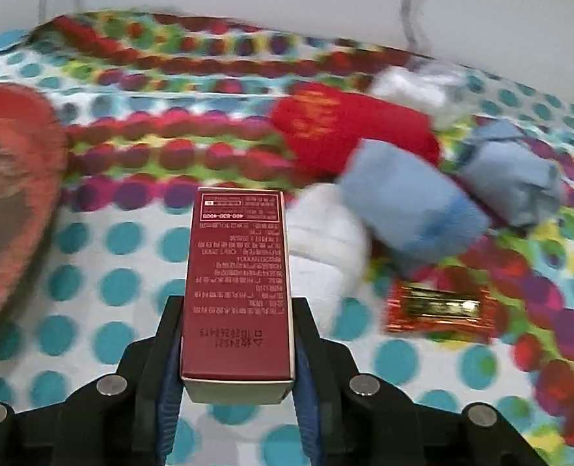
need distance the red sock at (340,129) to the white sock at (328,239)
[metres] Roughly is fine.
~0.07 metres
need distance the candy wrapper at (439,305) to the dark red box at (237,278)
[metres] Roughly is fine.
~0.12 metres
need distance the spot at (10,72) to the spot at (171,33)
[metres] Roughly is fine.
~0.17 metres
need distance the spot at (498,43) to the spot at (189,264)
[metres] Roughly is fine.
~0.37 metres
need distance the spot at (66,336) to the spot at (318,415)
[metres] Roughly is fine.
~0.17 metres
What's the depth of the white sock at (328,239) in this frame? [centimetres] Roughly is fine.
~19 centimetres
